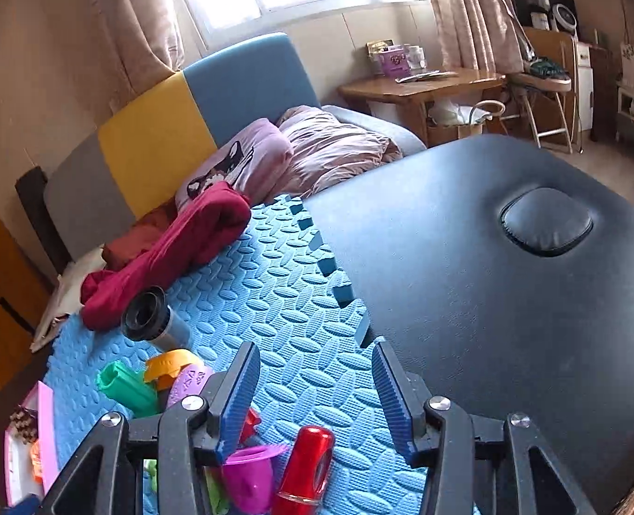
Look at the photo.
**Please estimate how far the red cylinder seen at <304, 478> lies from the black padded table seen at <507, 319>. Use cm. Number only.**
20.5

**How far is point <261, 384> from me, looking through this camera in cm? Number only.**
21.5

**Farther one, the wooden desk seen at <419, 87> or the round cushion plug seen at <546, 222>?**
wooden desk

